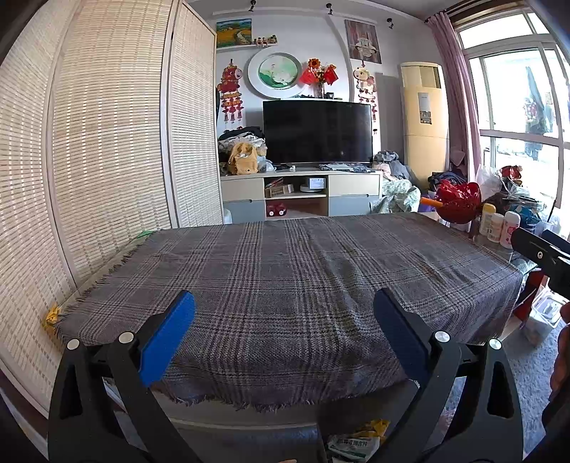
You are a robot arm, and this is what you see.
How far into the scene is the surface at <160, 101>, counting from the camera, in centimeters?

62.7 centimeters

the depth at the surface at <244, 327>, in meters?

0.273 meters

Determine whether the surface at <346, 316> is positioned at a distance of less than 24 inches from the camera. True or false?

true

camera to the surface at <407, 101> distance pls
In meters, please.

1.649 meters

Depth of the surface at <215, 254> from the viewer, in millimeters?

495 millimeters

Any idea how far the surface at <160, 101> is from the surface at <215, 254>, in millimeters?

641 millimeters

